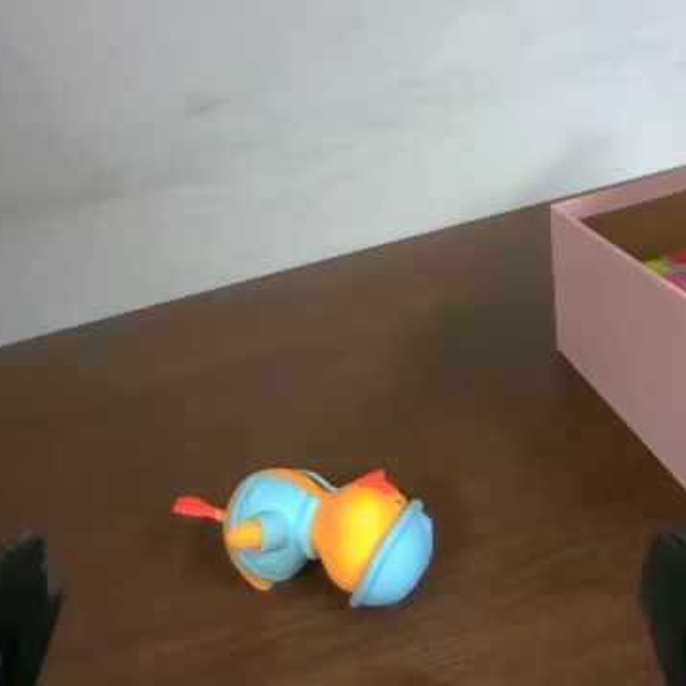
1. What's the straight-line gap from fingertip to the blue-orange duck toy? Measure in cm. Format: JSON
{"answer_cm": 18.9}
